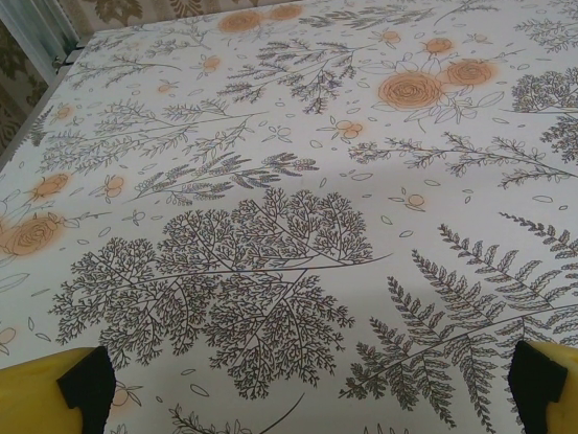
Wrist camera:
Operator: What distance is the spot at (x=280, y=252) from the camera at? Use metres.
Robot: 0.197 metres or so.
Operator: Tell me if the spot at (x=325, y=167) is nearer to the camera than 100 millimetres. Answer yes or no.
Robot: No
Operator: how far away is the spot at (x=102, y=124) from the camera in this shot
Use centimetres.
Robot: The camera is 29.4 centimetres from the spot at (x=102, y=124).
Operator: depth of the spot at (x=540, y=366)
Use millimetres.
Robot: Roughly 81 millimetres from the viewpoint.
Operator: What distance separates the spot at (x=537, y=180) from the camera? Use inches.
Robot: Roughly 7.7 inches from the viewpoint.
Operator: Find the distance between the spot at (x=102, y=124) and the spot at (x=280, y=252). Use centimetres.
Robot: Looks like 18.2 centimetres.
